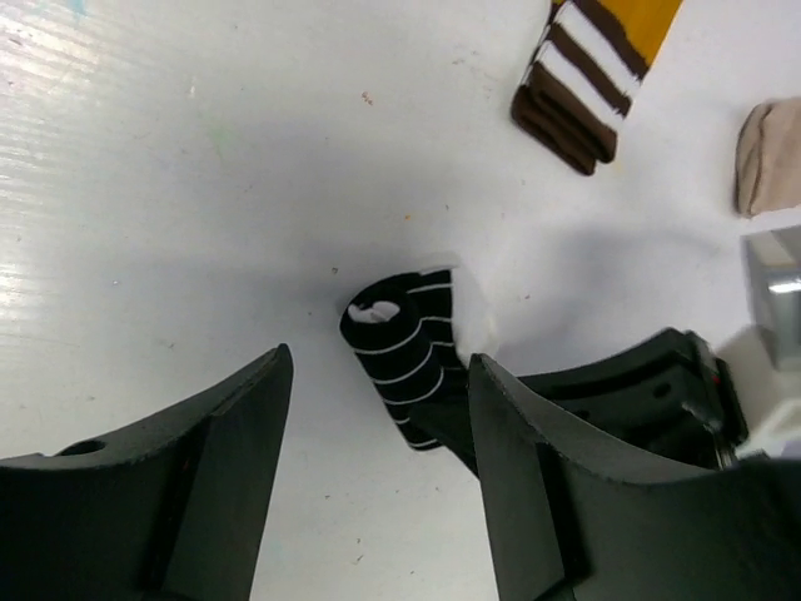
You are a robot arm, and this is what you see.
Prompt: which way to nudge the arm for the striped sock at (598, 44), left or right
1: left
2: right
Response: 2

Prompt: How far forward, along the gripper's axis, is the striped sock at (598, 44) from the tips of the jaws?
1: 18 cm
2: 9 cm
Response: 1

